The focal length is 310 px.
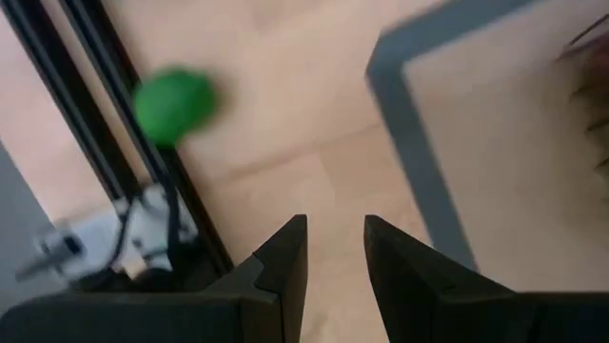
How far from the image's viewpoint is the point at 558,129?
20.1 centimetres

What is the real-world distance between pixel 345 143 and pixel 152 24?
0.594ft

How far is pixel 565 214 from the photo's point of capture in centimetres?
21.4

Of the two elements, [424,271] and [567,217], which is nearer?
[424,271]

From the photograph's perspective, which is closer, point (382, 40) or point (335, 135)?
point (382, 40)

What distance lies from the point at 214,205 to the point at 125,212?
0.075 m

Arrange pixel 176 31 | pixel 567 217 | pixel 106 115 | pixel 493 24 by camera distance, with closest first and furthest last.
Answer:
pixel 493 24
pixel 567 217
pixel 176 31
pixel 106 115

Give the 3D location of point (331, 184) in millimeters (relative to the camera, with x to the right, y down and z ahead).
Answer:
(20, 8, 247)

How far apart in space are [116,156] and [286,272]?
0.264 meters

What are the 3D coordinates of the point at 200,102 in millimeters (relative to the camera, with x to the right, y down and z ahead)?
(-78, -53, 226)

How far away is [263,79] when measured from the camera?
0.236 metres

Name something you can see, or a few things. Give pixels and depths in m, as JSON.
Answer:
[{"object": "green ball", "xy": [173, 103], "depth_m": 0.214}]

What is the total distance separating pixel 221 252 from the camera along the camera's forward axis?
280mm

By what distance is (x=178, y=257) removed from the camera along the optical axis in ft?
0.827

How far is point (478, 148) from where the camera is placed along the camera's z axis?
21.5cm

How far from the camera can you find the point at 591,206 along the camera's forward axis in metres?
0.209

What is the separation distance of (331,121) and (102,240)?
0.773 feet

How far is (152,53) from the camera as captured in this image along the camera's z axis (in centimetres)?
25.1
